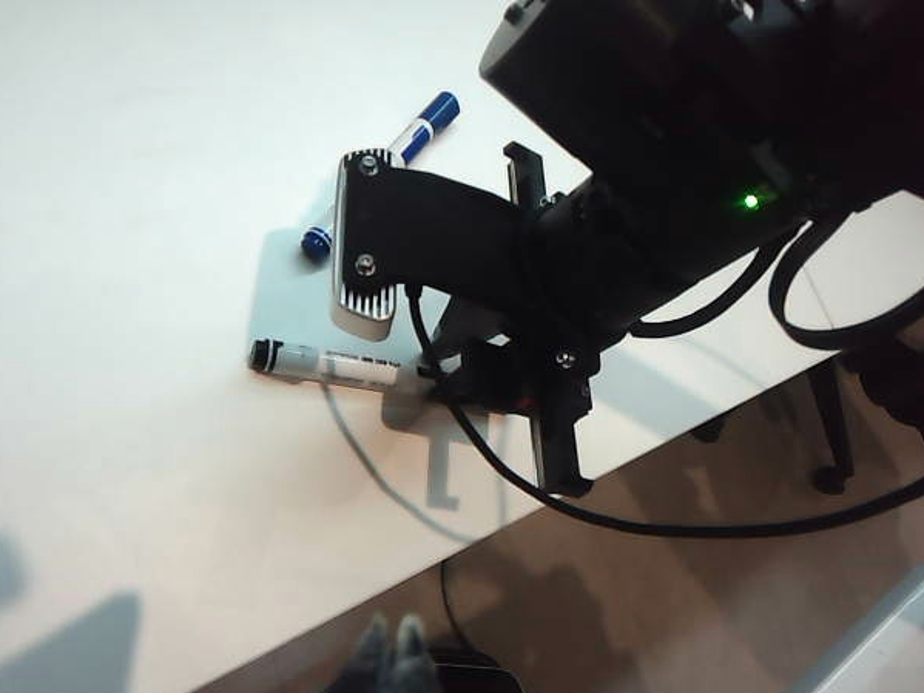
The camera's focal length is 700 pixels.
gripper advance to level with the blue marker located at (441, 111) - 0.374 m
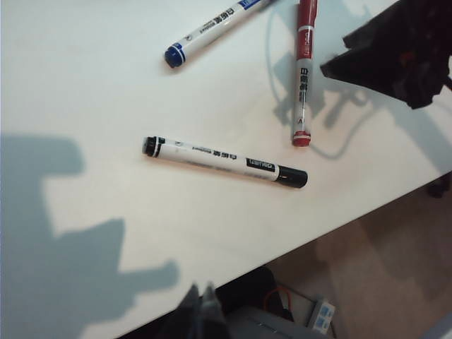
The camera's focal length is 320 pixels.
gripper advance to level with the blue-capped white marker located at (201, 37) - 0.215 m
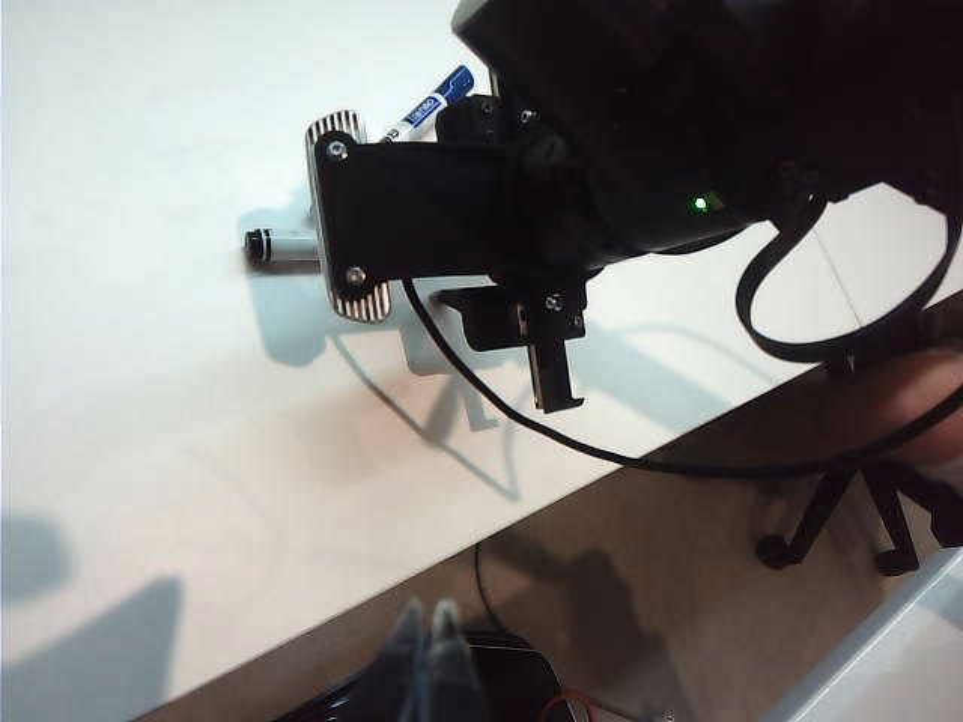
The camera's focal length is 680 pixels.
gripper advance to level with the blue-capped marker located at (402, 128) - 0.334 m
